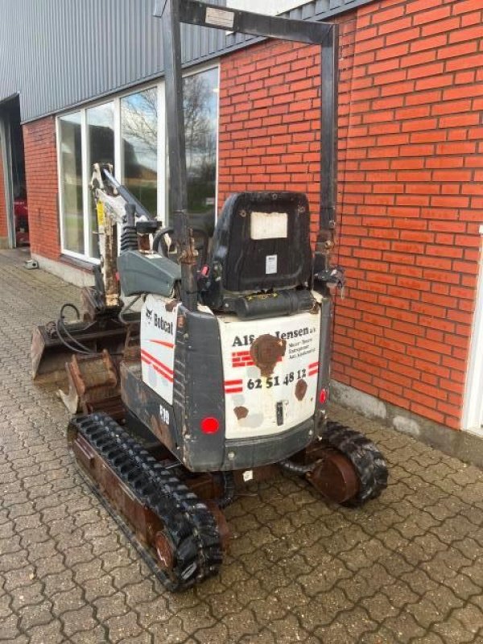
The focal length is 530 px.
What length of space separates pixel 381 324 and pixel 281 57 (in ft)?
8.41

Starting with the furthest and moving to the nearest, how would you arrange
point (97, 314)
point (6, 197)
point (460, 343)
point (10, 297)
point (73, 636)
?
point (6, 197)
point (10, 297)
point (97, 314)
point (460, 343)
point (73, 636)

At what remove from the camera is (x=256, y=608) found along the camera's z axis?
8.05ft

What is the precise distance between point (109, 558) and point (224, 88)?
4.56 m

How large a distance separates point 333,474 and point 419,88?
8.71ft

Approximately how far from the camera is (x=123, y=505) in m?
2.86

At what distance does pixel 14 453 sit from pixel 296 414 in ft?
7.33

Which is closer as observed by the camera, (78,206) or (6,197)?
(78,206)

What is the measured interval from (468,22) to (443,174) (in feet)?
3.02

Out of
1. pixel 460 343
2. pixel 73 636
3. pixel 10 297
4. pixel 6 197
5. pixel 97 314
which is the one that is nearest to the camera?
pixel 73 636

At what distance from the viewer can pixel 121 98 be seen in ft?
26.0

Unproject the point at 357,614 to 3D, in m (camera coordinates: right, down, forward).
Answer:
(0.53, 1.34, 2.43)

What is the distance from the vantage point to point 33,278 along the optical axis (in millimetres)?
10672

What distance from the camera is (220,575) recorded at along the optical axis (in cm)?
266

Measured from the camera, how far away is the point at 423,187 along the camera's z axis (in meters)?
3.71

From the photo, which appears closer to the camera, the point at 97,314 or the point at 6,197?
the point at 97,314

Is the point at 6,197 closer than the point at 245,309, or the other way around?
the point at 245,309

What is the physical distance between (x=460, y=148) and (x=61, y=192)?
28.2 ft

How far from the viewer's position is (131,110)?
25.4 ft

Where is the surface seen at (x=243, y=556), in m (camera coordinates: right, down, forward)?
(0.01, 1.24, 2.81)

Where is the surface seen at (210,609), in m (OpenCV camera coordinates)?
(-0.14, 1.33, 2.45)

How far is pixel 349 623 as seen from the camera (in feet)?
7.81

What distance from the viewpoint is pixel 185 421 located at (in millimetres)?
2514
